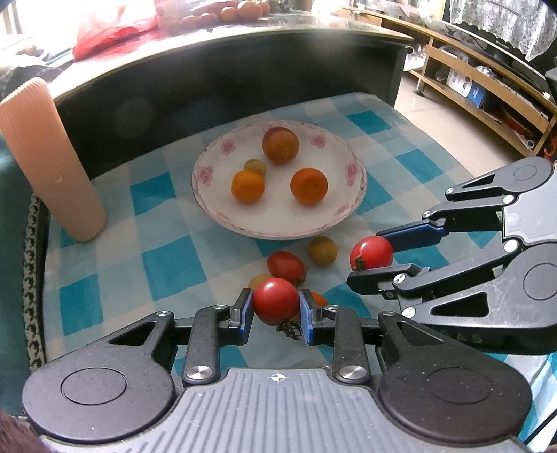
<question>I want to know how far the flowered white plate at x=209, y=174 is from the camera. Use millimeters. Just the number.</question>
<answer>272</answer>
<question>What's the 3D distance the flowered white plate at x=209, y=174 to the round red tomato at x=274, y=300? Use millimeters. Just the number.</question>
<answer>183</answer>
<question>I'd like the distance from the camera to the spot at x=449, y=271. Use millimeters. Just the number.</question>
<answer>101</answer>
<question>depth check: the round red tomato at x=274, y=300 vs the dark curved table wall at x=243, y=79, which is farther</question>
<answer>dark curved table wall</answer>
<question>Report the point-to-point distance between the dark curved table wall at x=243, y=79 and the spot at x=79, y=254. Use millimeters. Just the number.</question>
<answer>302</answer>
